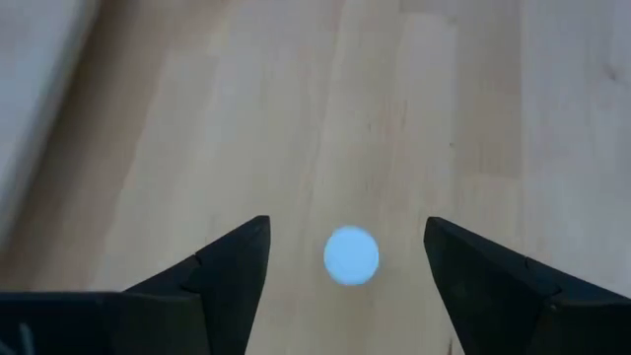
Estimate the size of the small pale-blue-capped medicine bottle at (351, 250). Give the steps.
Actual size ≈ 2.8 cm
Edges: (351, 226), (351, 285)
Size in the image = 285 − 226 = 59 px
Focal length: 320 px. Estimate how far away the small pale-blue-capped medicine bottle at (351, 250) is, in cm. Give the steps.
Depth = focal length × actual size ÷ size in the image = 320 × 2.8 ÷ 59 = 15.2 cm
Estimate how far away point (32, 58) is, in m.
0.220
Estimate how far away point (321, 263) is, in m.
0.211
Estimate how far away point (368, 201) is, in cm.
22.1
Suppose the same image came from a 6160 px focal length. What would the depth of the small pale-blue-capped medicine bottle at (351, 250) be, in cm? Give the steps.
Depth = focal length × actual size ÷ size in the image = 6160 × 2.8 ÷ 59 = 292.3 cm
